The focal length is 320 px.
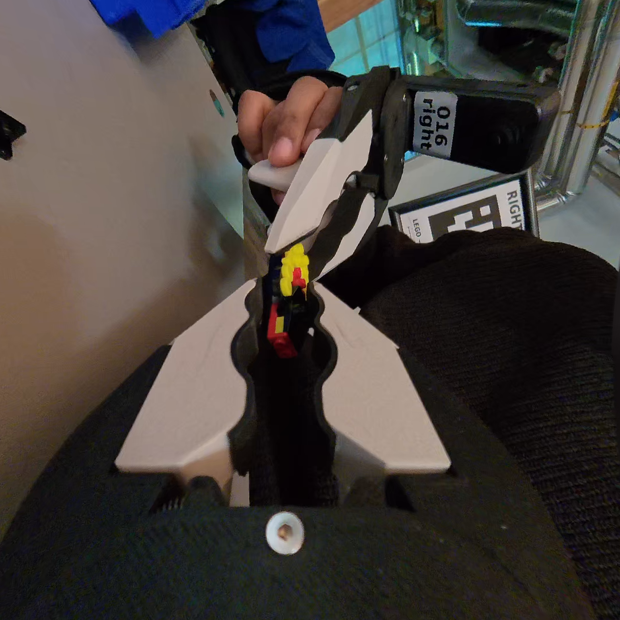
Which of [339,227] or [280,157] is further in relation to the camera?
[339,227]

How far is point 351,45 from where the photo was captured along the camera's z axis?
16.387ft

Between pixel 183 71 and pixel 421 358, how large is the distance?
0.377 meters

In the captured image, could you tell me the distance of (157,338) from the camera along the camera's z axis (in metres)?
0.158

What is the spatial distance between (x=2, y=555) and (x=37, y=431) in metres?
0.058

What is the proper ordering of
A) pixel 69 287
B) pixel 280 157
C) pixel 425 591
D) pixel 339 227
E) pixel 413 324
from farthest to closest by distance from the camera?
pixel 413 324 → pixel 339 227 → pixel 280 157 → pixel 69 287 → pixel 425 591

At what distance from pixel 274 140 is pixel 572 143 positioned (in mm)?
3228

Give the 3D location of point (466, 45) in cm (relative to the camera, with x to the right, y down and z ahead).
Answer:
(161.7, -277.4, 351.4)

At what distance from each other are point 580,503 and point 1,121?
0.317m

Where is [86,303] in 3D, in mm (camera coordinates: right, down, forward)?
(-91, -3, 125)

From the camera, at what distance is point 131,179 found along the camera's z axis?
0.184 meters

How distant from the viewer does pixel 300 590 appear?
0.044 m

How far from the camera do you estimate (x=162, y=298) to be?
0.174 metres

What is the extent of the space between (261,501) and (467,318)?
21.6 cm

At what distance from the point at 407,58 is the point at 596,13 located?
3.816 metres

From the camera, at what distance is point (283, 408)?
9.14 inches

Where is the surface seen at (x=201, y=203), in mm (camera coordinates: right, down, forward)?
(-93, -91, 268)

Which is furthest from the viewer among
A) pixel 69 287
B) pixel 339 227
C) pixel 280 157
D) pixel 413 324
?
pixel 413 324

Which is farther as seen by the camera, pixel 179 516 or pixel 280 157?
pixel 280 157

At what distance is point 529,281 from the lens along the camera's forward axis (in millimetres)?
296

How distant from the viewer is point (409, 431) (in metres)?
0.072

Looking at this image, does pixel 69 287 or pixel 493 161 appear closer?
pixel 69 287

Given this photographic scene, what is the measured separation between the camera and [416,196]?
2.965 m
